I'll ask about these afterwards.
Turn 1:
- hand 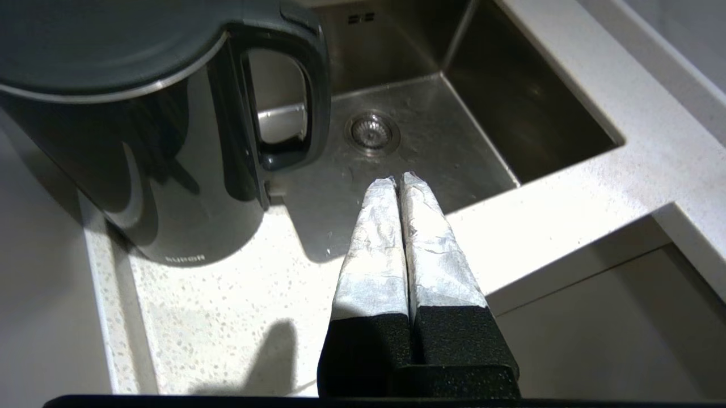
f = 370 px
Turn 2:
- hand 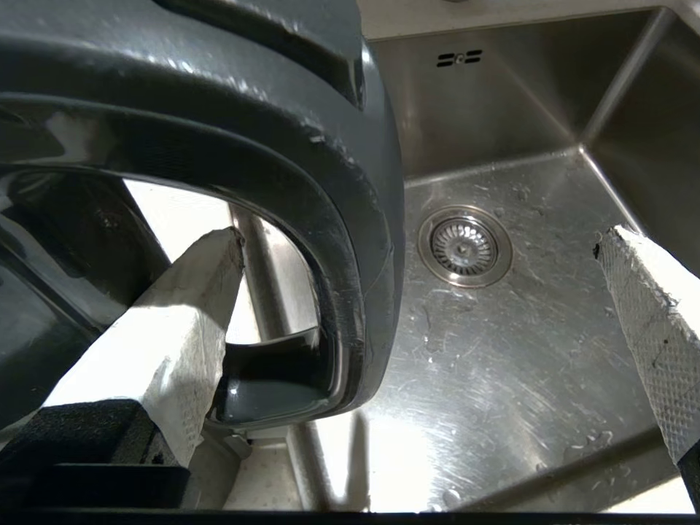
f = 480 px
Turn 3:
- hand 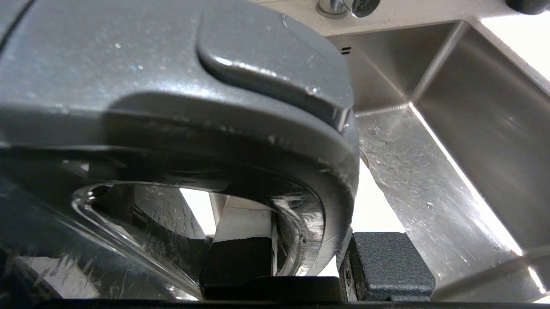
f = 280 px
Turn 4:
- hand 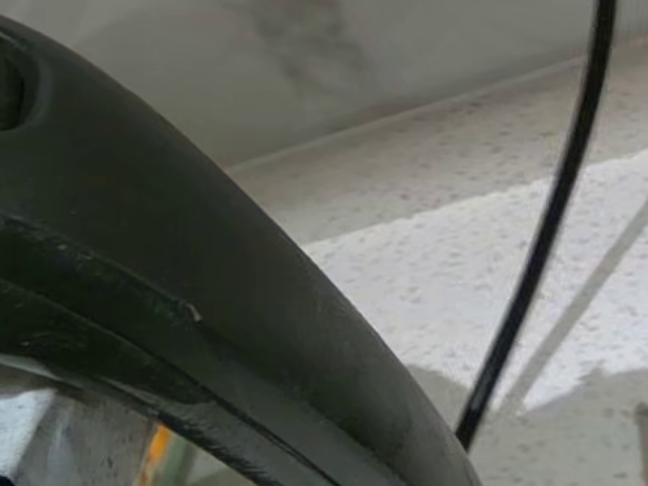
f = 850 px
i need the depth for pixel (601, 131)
356 millimetres.
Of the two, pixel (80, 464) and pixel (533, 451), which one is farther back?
Pixel (533, 451).
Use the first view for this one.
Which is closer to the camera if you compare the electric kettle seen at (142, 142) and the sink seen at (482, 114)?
The electric kettle.
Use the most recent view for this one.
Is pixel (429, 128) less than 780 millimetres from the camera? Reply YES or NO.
YES.
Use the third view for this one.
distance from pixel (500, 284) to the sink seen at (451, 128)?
287 millimetres.
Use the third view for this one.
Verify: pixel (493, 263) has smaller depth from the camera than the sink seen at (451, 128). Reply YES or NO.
YES.
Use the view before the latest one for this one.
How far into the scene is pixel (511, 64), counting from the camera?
438 millimetres.
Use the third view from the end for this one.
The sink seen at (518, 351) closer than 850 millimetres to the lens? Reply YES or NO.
YES.
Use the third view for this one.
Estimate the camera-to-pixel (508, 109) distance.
455 millimetres.
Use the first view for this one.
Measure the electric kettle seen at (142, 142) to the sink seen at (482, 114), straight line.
707 millimetres.
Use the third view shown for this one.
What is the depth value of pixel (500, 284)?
453 millimetres.
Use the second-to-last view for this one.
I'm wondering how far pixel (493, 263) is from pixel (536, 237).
79 millimetres.
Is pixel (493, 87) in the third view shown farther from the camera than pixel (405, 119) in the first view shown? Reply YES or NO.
NO.
